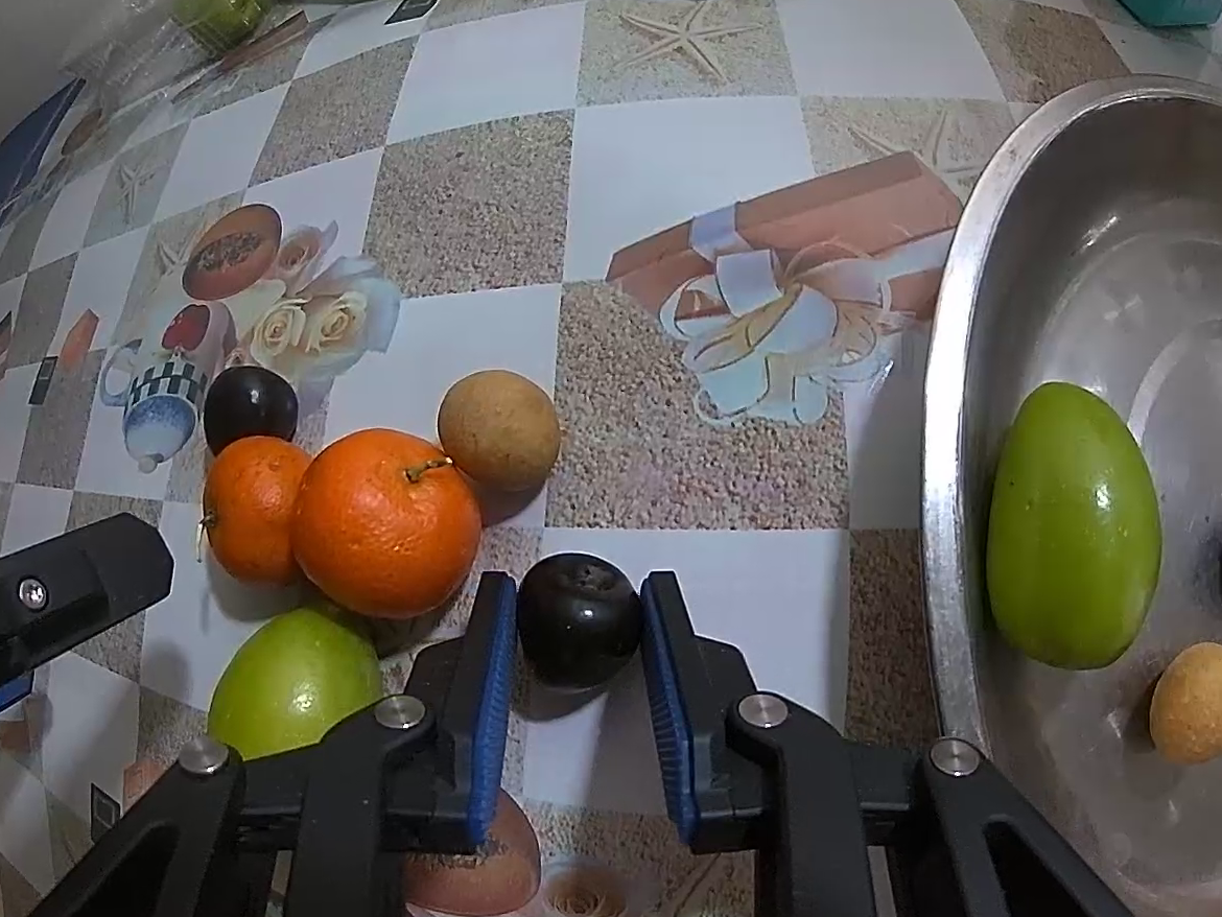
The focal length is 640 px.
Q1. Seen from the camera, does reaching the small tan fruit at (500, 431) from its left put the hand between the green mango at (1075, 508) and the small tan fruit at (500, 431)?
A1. No

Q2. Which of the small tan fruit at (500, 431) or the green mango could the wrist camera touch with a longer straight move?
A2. The small tan fruit

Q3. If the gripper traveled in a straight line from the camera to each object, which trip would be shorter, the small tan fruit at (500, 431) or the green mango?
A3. The green mango

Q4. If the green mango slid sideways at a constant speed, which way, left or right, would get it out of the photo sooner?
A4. Right

